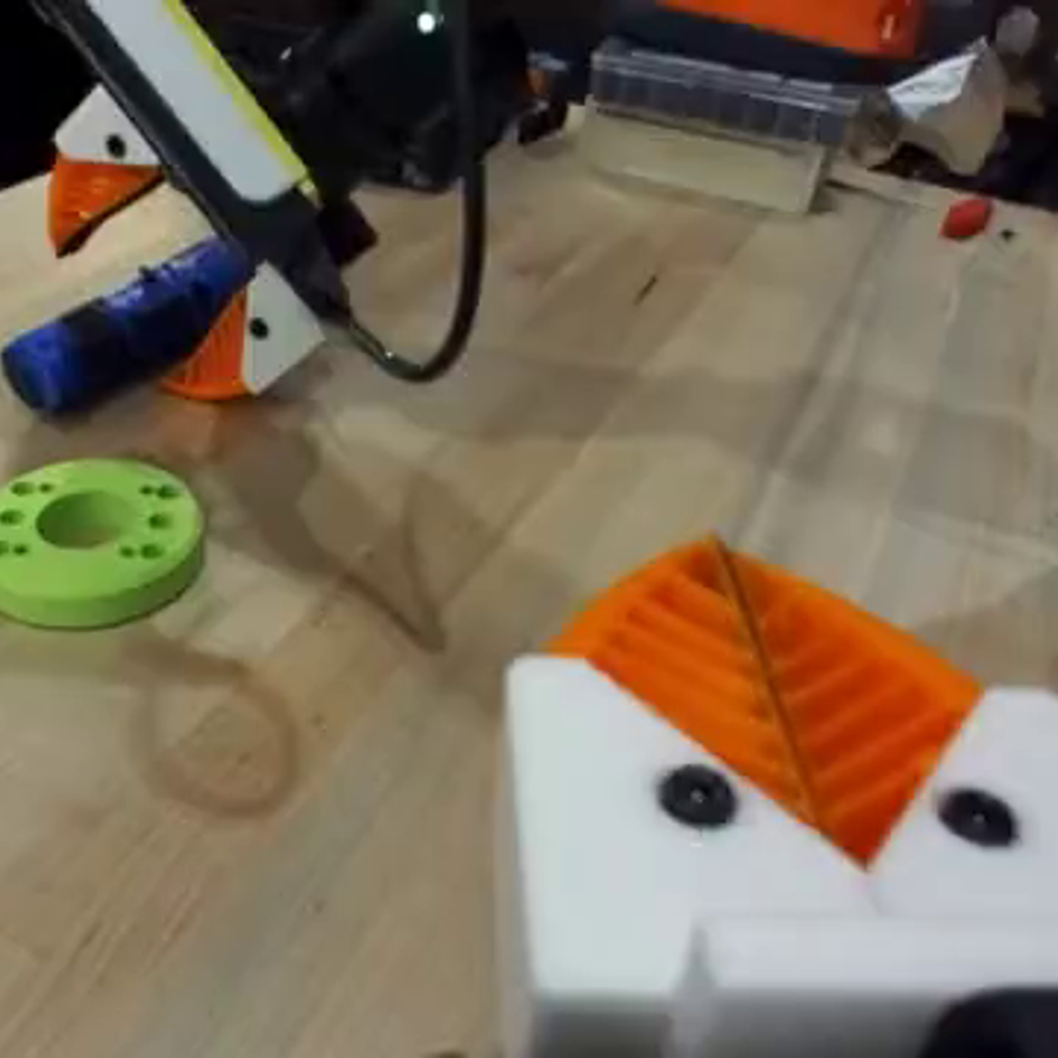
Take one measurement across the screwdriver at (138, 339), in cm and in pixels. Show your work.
Actual span ≈ 4.5 cm
Edge pixels: (113, 292), (157, 375)
Apparent span = √((157 - 113)² + (375 - 292)²) = 94 px
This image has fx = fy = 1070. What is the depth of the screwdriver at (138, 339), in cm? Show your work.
Depth = focal length × actual span / apparent span = 1070 × 4.5 / 94 = 51.2 cm
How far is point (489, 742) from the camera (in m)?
0.375
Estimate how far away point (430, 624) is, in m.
0.420
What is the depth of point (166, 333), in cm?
54.2
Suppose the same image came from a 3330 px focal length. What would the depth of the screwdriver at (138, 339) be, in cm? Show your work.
Depth = focal length × actual span / apparent span = 3330 × 4.5 / 94 = 159.4 cm
